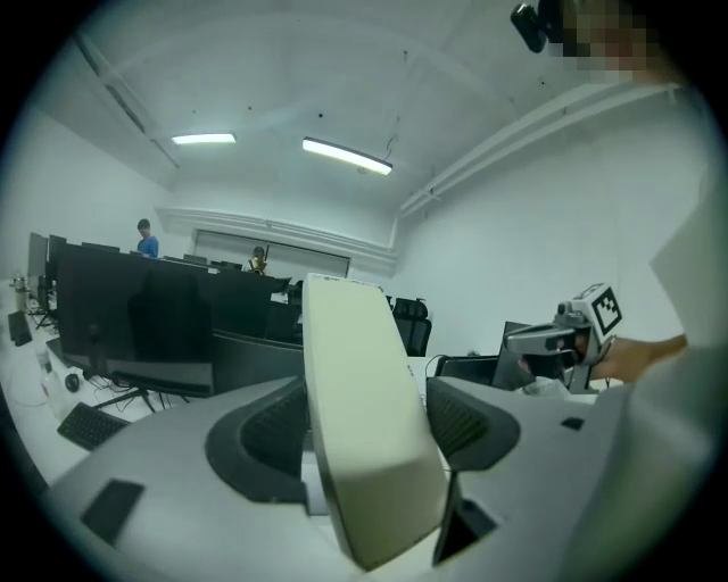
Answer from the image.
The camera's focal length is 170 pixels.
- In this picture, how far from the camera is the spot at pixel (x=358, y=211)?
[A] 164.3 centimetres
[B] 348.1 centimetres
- B
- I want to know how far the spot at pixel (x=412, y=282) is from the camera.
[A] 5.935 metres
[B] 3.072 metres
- B
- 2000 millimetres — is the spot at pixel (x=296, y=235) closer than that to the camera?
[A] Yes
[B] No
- B
